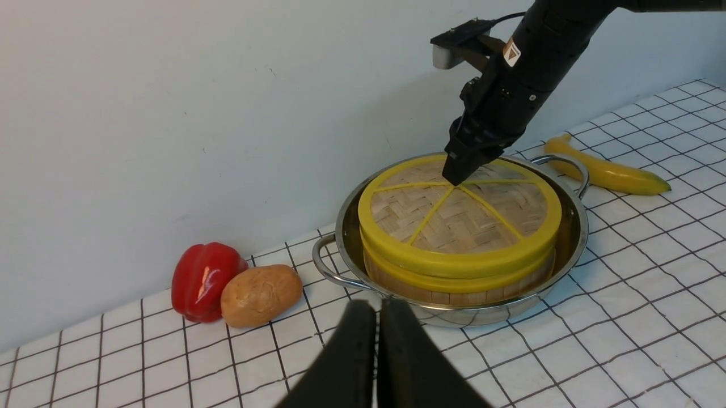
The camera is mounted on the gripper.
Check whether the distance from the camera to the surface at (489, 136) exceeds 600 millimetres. No
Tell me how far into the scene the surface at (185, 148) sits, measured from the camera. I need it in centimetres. Approximately 57.3 centimetres
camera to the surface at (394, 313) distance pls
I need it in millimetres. Approximately 106 millimetres
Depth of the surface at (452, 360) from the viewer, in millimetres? Approximately 512 millimetres
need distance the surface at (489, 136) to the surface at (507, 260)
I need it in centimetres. Approximately 12.0 centimetres
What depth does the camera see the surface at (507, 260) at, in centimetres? Approximately 49.0 centimetres
